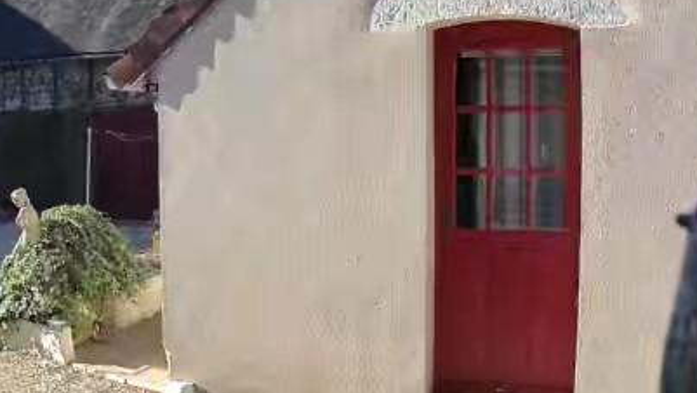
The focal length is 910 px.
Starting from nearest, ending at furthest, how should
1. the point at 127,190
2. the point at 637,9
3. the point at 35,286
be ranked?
the point at 637,9
the point at 35,286
the point at 127,190

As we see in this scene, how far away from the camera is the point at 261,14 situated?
5431mm

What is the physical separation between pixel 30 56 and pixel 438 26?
1602 centimetres

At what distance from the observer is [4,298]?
7124 mm

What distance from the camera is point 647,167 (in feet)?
16.0

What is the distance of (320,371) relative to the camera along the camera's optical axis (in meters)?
5.46

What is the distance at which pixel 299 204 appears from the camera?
5443 millimetres

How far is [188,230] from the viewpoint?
5712 mm

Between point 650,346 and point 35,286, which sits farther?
point 35,286

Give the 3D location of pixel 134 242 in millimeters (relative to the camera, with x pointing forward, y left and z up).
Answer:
(14873, 3481, -747)

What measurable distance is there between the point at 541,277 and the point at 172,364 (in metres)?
2.35

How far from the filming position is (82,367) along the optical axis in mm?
6727

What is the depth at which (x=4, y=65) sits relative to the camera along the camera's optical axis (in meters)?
19.7

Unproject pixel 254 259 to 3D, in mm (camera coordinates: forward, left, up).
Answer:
(5576, 571, -384)

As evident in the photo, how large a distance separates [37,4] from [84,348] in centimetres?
1546

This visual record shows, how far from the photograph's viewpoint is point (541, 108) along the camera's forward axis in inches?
207

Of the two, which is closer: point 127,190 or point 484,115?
point 484,115

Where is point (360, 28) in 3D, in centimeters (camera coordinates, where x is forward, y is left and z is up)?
(524, -7, 97)

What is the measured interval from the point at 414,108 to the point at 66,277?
3508 millimetres

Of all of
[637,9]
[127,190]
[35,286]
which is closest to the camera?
[637,9]

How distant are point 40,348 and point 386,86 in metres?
3.58

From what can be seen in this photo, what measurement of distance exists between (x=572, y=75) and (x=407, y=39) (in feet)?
3.14
